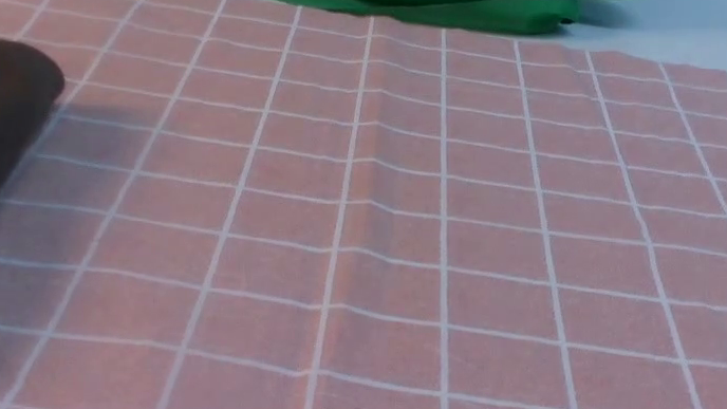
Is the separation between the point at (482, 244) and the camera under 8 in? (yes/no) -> no
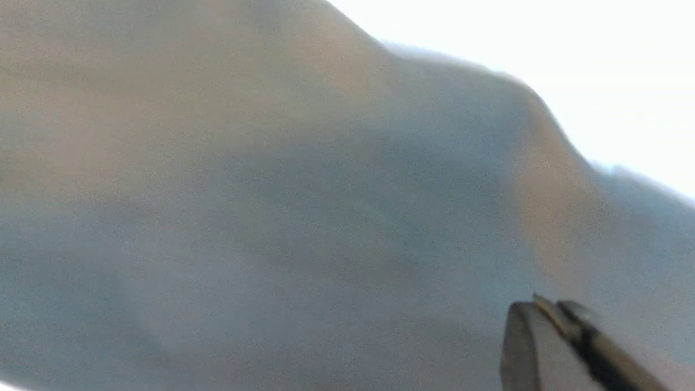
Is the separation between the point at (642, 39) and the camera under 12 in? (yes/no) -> yes
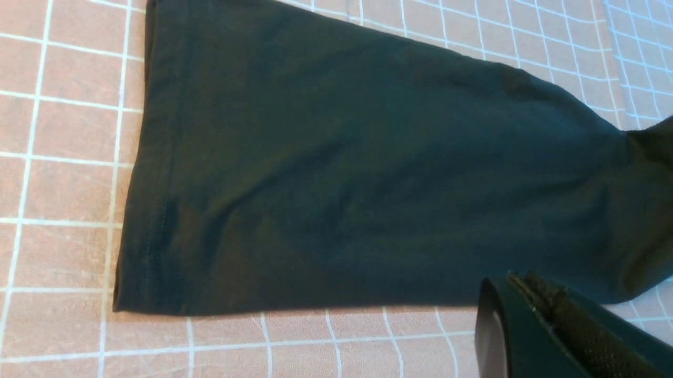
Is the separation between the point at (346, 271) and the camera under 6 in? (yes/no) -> no
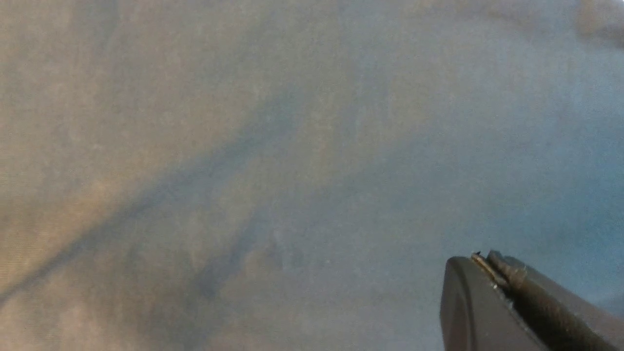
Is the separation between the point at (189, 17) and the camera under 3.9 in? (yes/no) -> no
